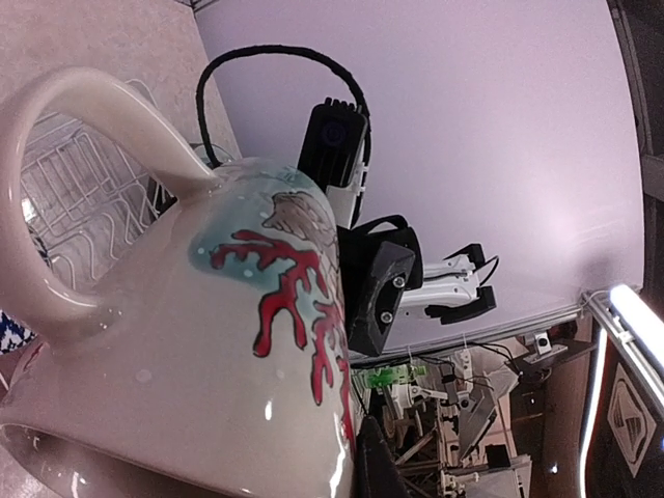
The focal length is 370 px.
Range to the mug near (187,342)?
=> 7.1 centimeters
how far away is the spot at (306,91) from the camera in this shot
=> 76.0 centimeters
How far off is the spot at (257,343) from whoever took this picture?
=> 7.5 centimeters
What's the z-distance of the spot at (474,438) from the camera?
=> 88.4 centimeters
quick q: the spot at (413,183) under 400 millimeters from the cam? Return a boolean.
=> False
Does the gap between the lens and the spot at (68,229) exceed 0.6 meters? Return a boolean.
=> False
